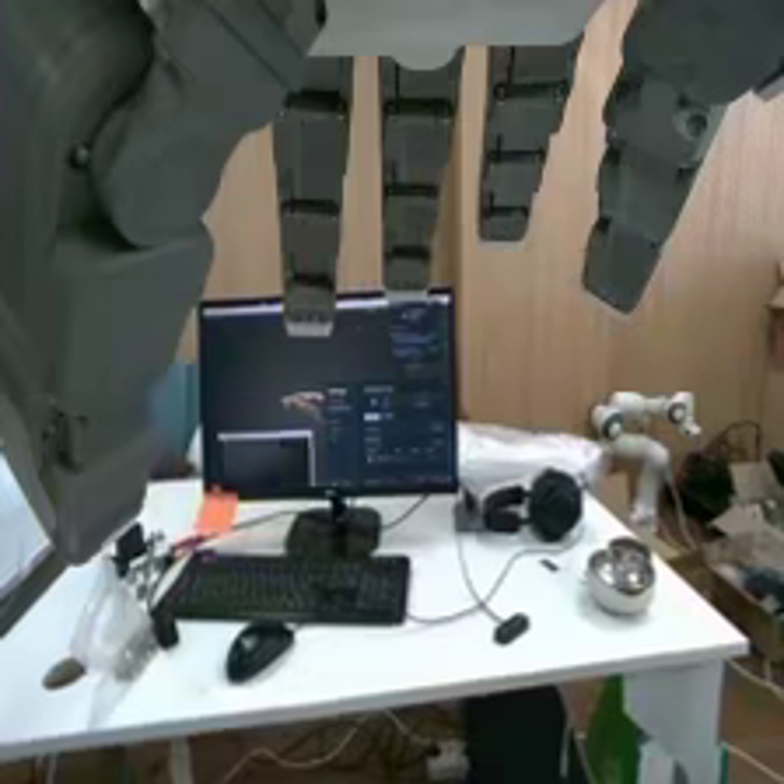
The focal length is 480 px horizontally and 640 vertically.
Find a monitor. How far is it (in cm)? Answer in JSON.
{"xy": [330, 400], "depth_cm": 100.8}
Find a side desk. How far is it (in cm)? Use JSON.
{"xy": [523, 652], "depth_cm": 73.7}
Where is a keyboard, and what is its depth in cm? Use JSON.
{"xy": [292, 589], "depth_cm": 86.7}
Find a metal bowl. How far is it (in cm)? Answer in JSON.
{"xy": [621, 575], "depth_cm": 82.1}
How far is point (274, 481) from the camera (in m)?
1.01
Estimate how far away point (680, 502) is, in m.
2.88
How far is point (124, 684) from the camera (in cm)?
69.6
